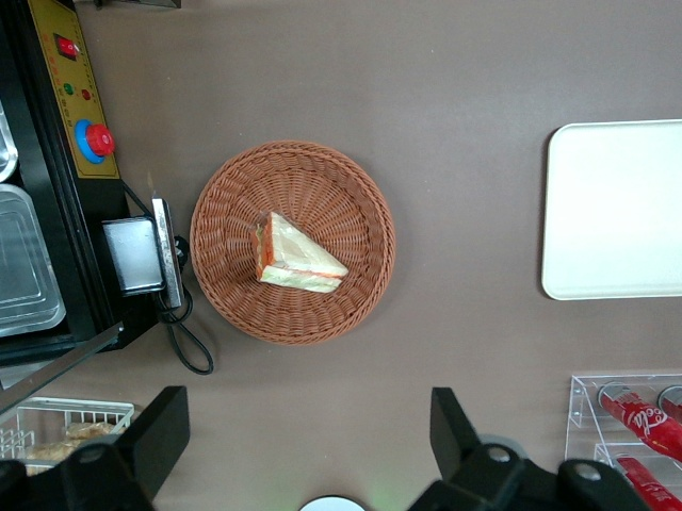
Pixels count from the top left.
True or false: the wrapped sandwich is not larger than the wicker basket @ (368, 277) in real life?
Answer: True
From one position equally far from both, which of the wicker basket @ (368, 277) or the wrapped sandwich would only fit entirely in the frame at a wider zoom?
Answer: The wicker basket
